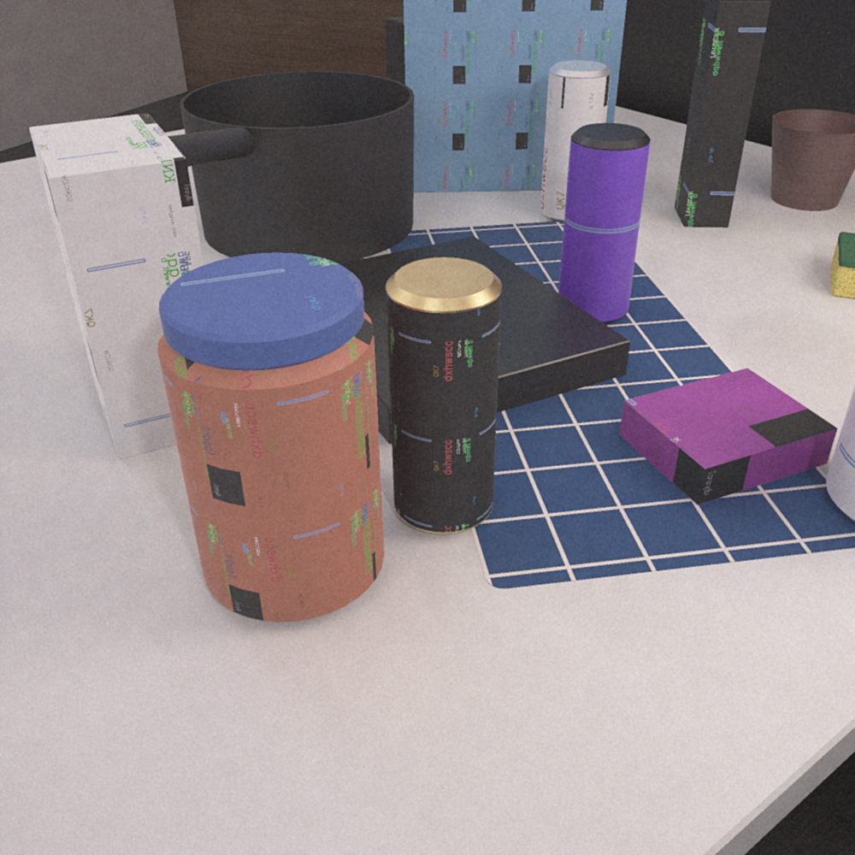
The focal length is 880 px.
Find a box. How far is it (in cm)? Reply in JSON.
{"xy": [720, 109], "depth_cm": 75.2}
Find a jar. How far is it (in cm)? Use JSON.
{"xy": [276, 431], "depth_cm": 34.2}
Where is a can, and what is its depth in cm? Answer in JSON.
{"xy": [565, 114], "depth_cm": 76.5}
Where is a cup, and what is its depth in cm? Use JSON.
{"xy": [811, 158], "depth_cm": 81.0}
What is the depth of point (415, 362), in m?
0.399
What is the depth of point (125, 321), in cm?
47.4
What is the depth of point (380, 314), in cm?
60.9
